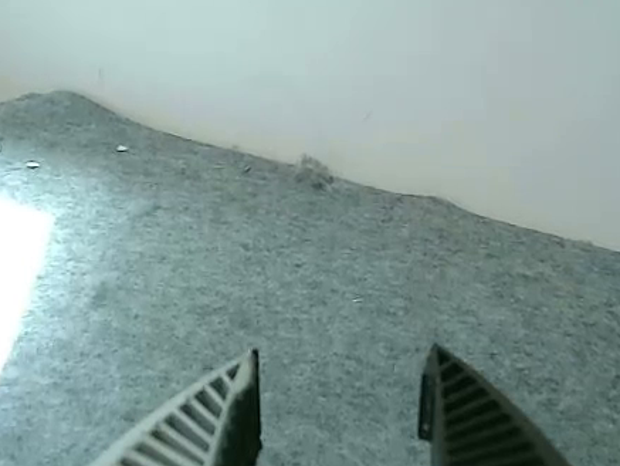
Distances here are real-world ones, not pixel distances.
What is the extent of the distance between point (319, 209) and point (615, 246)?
0.819ft

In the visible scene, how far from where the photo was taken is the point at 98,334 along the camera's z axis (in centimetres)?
37.3

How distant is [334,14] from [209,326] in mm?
254

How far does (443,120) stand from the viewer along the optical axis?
51.5 cm

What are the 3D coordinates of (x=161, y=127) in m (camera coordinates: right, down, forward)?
(-0.138, -0.097, 0.602)

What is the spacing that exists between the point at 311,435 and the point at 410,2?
0.310 m

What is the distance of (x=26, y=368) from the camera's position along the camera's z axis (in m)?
0.347

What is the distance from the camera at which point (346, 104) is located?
1.746 ft

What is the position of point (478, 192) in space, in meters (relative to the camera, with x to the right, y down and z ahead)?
(0.142, -0.034, 0.545)

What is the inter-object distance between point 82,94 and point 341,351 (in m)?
0.371

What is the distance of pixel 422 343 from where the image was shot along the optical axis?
0.403m

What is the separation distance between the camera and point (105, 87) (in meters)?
0.593

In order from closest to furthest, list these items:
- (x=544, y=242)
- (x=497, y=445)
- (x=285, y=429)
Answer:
(x=497, y=445), (x=285, y=429), (x=544, y=242)

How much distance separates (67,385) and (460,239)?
0.298 meters

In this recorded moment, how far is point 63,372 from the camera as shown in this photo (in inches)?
13.70

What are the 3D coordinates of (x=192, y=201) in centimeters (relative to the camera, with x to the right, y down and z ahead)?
(-8.8, -2.4, 48.7)

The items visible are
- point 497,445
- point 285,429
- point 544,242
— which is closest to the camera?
point 497,445

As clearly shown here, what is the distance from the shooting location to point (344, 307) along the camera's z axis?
1.380ft

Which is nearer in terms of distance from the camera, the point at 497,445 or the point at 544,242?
the point at 497,445

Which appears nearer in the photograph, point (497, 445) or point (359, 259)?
point (497, 445)

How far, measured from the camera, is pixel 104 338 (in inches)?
14.60

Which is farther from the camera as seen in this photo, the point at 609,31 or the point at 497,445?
the point at 609,31

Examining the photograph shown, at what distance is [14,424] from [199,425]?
0.864ft
